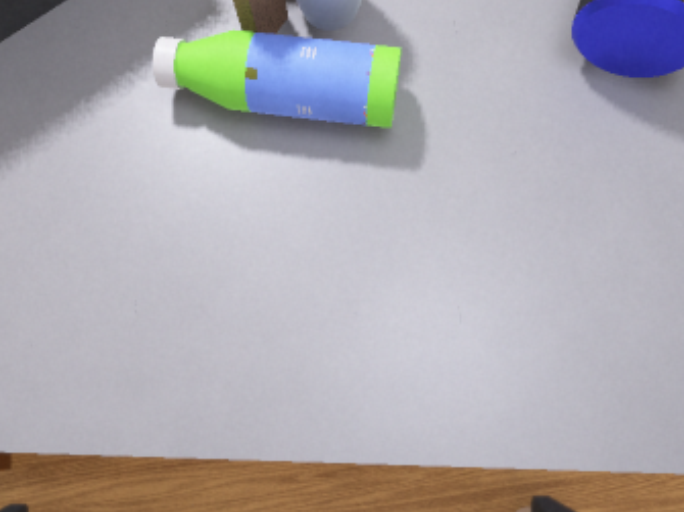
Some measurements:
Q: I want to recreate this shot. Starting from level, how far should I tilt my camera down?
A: 74°
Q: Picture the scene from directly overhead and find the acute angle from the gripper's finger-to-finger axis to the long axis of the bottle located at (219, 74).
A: 9°
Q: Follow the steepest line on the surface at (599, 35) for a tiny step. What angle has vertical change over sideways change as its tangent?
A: 90°
